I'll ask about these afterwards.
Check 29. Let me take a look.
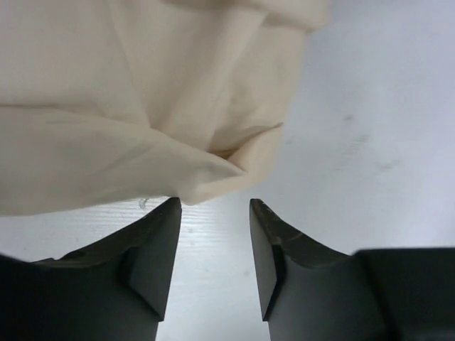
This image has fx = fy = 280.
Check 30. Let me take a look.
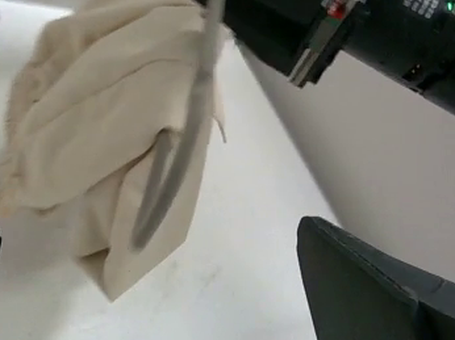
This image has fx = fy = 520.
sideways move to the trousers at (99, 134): Left 4.8 centimeters
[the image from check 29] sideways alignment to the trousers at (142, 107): Left 5.5 centimeters
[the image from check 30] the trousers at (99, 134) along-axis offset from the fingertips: 17.5 centimeters
